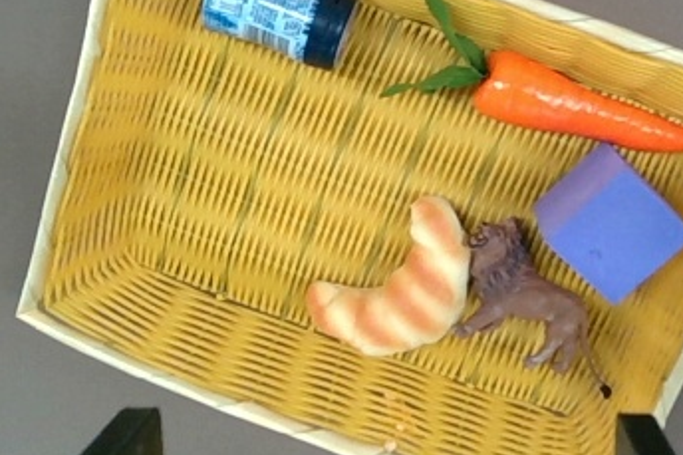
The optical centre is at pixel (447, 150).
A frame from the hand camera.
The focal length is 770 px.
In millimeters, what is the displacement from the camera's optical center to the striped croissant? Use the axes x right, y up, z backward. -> (-26, -102, -474)
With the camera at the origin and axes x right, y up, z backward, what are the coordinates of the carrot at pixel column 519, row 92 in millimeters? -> (41, 33, -439)
